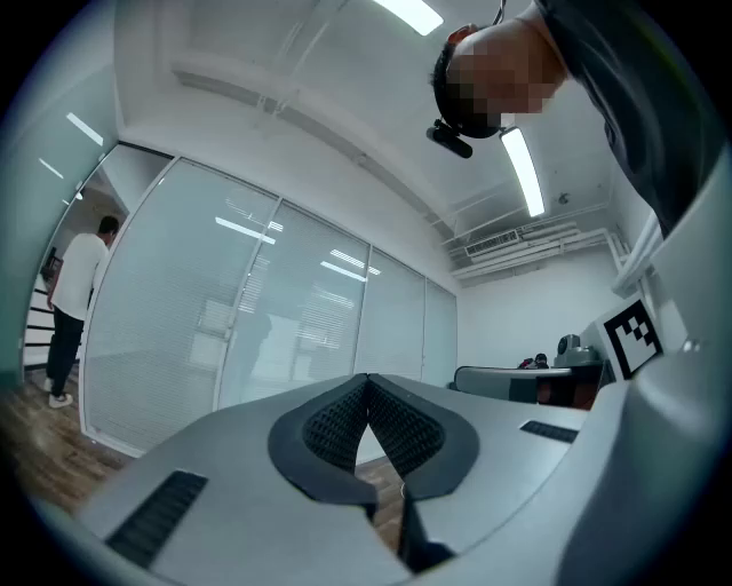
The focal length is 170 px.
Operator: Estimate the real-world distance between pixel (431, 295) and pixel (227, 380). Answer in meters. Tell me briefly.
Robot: About 2.61 m.
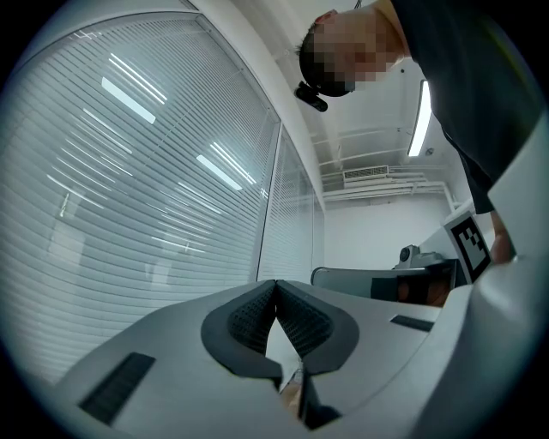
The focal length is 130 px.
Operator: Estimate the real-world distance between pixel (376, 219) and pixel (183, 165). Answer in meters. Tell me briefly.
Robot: About 3.22 m.
